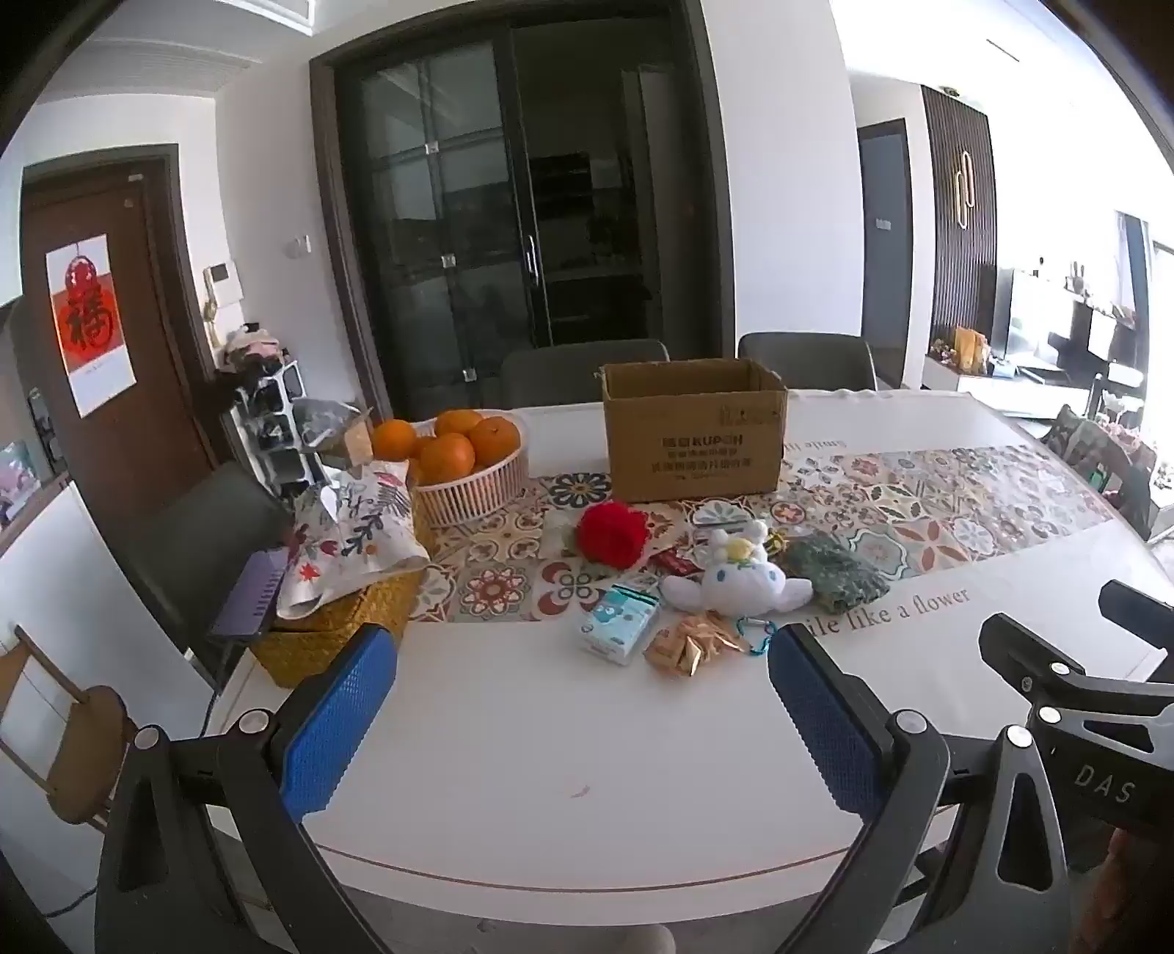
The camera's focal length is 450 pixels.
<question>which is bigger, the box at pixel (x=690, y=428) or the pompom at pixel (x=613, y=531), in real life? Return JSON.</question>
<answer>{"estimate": "box"}</answer>
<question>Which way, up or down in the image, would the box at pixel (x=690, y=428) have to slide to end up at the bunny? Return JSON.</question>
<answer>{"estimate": "down"}</answer>
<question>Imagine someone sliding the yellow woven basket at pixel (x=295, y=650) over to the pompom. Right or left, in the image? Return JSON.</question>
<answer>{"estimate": "right"}</answer>
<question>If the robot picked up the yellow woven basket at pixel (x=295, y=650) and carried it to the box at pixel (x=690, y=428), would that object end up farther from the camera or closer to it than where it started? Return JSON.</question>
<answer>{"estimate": "farther"}</answer>
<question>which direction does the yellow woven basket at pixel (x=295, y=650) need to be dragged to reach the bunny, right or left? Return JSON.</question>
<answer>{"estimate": "right"}</answer>
